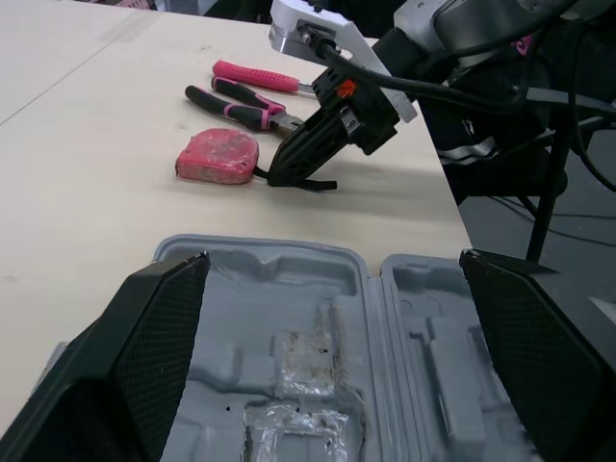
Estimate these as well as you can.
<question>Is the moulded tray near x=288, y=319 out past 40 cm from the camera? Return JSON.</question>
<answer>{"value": false}</answer>
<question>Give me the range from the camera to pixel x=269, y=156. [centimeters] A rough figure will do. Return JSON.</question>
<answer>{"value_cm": 33}</answer>
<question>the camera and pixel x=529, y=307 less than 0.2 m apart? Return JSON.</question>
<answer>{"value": true}</answer>
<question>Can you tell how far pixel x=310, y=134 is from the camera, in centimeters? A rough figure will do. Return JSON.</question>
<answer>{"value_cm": 28}</answer>
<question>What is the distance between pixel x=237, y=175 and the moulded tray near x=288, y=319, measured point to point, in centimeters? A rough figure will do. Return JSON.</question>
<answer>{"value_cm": 13}</answer>
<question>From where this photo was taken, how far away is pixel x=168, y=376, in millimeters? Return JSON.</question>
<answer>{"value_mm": 75}</answer>
